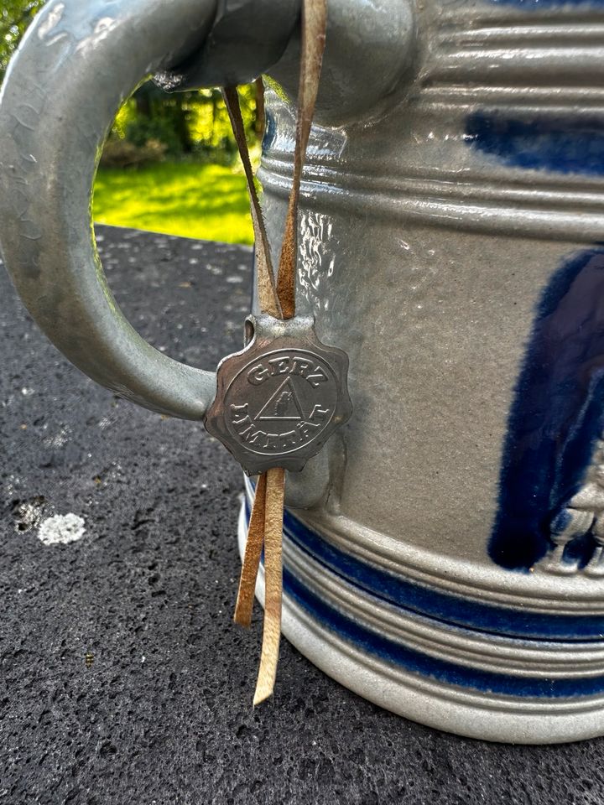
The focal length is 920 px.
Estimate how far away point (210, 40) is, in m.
0.152
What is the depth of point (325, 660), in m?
0.220
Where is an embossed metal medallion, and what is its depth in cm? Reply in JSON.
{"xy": [278, 395], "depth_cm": 17.8}
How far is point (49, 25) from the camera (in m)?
0.146
